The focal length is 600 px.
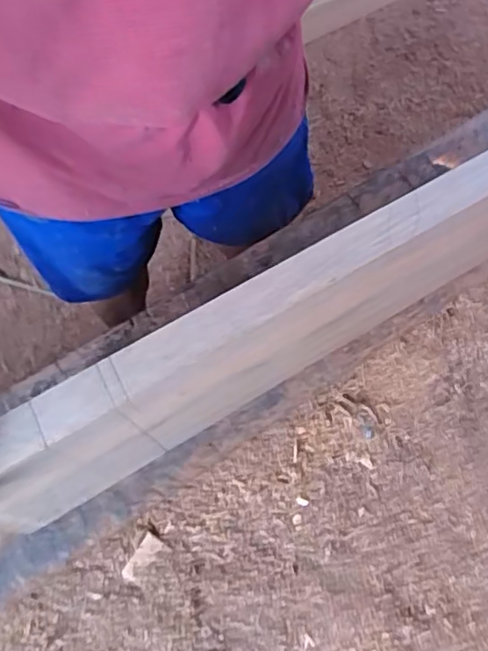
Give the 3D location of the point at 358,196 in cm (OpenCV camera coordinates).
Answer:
(14.1, -15.9, 70.7)

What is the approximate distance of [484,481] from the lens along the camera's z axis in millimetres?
740

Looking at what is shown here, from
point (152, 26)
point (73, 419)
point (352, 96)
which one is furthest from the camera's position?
point (352, 96)

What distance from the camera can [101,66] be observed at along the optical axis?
34.3 cm

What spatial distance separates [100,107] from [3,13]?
106 mm

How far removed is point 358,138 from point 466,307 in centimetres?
79.5

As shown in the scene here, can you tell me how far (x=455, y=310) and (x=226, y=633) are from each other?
0.474 m

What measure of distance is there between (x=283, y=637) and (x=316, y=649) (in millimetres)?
38

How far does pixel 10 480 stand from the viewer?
1.517 ft

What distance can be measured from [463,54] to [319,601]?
143.7 cm

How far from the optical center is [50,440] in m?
0.441

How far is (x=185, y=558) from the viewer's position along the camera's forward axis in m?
0.750

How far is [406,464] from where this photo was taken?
758 mm

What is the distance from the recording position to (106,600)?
0.740m

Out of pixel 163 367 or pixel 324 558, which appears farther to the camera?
pixel 324 558

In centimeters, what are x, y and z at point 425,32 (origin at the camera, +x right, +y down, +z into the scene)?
(51.5, -83.2, 155.6)

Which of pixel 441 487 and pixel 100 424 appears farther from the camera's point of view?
pixel 441 487

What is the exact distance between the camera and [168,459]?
2.074ft

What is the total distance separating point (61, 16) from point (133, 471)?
0.450m

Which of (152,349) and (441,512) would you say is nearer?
(152,349)

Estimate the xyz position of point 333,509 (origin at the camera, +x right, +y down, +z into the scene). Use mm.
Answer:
(111, 215, 753)

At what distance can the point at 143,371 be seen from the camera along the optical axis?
0.458 metres

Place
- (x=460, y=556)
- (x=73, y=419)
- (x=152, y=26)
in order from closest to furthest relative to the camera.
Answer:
(x=152, y=26) < (x=73, y=419) < (x=460, y=556)
